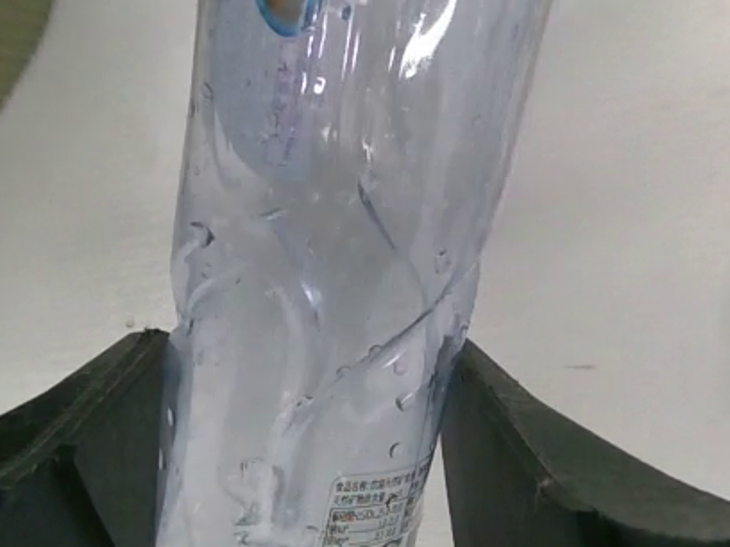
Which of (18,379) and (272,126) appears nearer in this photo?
(272,126)

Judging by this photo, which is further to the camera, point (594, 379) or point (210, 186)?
point (594, 379)

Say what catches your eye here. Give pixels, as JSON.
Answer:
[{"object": "clear bottle", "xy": [351, 149]}]

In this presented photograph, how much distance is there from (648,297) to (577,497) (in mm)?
203

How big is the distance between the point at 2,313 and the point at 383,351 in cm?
17.4

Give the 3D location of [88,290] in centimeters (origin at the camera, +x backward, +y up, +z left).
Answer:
(-25.1, -0.6, 9.1)

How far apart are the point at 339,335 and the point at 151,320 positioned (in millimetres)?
145

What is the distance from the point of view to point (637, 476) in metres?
0.08

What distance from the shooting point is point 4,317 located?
0.25m

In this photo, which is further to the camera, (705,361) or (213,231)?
(705,361)

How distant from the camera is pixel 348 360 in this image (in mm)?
126

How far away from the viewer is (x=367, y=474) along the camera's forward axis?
12.9 cm

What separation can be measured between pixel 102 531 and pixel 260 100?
65mm

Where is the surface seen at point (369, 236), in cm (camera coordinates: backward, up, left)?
(-12.3, 0.6, -0.1)

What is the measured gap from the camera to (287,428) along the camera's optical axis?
127 millimetres

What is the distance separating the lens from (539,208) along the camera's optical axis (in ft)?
0.83

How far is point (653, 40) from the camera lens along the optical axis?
24.5 centimetres

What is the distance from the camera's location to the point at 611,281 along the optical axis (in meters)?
0.26
